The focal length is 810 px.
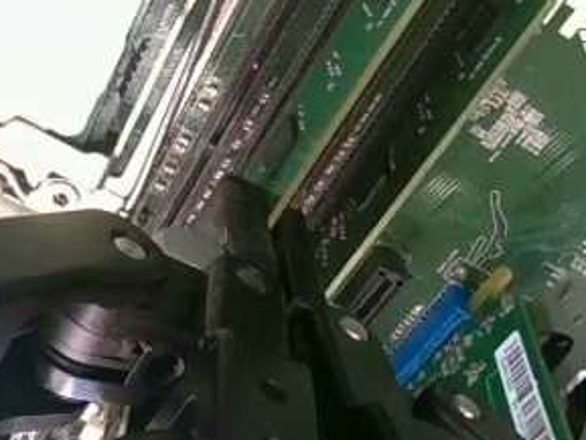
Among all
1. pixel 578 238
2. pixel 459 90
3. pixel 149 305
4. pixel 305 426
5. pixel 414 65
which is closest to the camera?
pixel 305 426

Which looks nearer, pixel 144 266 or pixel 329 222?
pixel 144 266

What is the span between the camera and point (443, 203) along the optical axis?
0.596 feet

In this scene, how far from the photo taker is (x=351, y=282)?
188 millimetres

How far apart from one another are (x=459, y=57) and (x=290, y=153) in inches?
1.46

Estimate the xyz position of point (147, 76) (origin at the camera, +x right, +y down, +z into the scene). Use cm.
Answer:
(-3.0, -3.0, 16.6)

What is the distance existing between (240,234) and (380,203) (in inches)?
1.06

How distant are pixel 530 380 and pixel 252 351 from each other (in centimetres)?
6.8

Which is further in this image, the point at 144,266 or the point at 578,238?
the point at 578,238

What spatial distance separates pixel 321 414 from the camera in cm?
11.4

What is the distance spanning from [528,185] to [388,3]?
5.3cm

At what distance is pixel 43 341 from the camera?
108 millimetres

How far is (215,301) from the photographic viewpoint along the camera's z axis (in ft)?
0.401

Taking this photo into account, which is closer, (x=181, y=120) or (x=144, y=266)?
(x=144, y=266)

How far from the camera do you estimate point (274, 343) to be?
4.61 inches

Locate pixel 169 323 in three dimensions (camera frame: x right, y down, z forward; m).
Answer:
(-0.019, 0.016, 0.119)

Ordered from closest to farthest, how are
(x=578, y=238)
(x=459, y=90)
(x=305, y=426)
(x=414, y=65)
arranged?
(x=305, y=426) < (x=459, y=90) < (x=414, y=65) < (x=578, y=238)

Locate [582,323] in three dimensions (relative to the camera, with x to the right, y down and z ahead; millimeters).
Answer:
(52, 19, 151)

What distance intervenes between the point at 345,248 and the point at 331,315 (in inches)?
1.00

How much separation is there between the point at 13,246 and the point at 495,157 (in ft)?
0.360

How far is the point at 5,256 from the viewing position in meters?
0.099

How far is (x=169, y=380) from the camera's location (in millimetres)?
115

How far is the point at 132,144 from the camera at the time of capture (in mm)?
174
